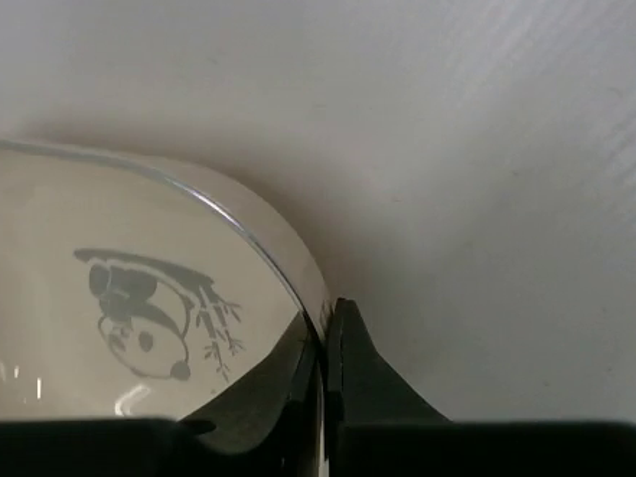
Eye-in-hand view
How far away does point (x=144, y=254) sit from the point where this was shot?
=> The depth is 16.5 centimeters.
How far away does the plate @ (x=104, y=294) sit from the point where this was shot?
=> The depth is 17.8 centimeters.
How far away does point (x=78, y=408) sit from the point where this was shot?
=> The depth is 20.3 centimeters.
